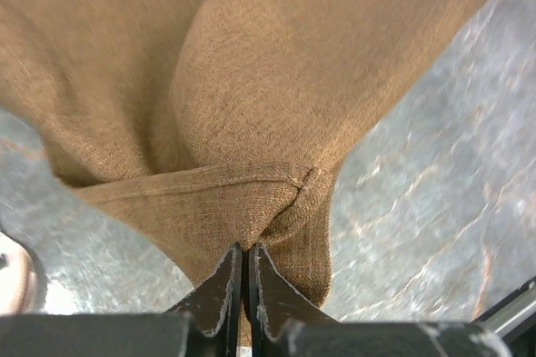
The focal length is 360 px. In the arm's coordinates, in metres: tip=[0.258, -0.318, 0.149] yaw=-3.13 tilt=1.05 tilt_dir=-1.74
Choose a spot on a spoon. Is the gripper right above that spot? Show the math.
Spoon: pixel (0, 277)
Where the gripper would land: (197, 256)
Offset right in the image ≈ -0.125 m
Offset up in the image ≈ -0.014 m
Image right, in the arm's axes = (cos(yaw), sin(yaw)) = (cos(-3.13), sin(-3.13)) = (-1.000, -0.012)
Image up, in the arm's axes = (-sin(yaw), cos(yaw)) = (0.012, -1.000)
Move = offset right * image right + offset up * image up = -0.125 * (-1.000, -0.012) + (-0.014) * (0.012, -1.000) = (0.125, 0.015) m
Target = tip + move = (0.258, -0.318) + (0.125, 0.015) = (0.383, -0.303) m
Distance to move = sqrt(0.125^2 + 0.015^2) = 0.126 m
Lined up (within 0.02 m)? 0.126 >= 0.02, so no
